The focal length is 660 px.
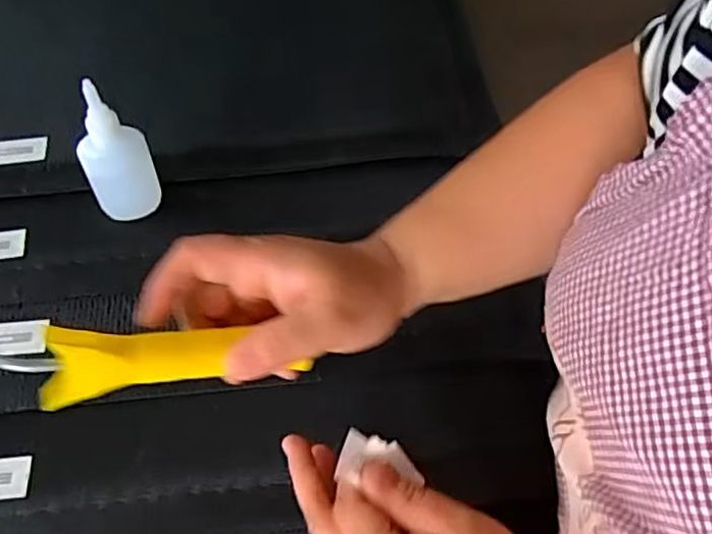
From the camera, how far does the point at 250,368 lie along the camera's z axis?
32.7 centimetres

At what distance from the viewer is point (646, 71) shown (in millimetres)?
373

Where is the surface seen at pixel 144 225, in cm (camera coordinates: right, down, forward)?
(-16.5, -3.2, 50.8)

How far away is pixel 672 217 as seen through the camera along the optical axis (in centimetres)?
25.6

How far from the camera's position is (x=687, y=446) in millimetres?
221

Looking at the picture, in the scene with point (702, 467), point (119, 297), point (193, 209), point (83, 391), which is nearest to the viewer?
point (702, 467)

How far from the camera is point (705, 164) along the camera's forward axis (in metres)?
0.25

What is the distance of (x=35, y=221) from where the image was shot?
1.654 feet

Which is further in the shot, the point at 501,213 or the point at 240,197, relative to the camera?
the point at 240,197

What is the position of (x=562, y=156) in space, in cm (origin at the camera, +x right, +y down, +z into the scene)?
(11.8, -6.3, 38.4)

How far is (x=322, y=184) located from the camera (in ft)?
1.75

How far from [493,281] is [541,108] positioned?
0.11 meters

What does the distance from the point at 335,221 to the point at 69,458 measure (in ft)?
0.83

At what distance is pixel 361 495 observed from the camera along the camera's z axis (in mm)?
342

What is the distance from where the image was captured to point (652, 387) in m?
0.24

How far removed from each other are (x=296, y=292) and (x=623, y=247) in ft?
0.51

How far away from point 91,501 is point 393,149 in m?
0.34

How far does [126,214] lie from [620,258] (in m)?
0.37

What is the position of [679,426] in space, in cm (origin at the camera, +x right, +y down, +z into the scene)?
(10.8, 5.3, 22.6)

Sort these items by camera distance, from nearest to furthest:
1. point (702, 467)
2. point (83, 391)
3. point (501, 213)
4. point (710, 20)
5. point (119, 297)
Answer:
point (702, 467), point (710, 20), point (83, 391), point (501, 213), point (119, 297)

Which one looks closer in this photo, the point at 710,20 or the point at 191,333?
the point at 710,20

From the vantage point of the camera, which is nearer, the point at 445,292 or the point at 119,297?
the point at 445,292

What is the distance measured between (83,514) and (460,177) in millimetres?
309
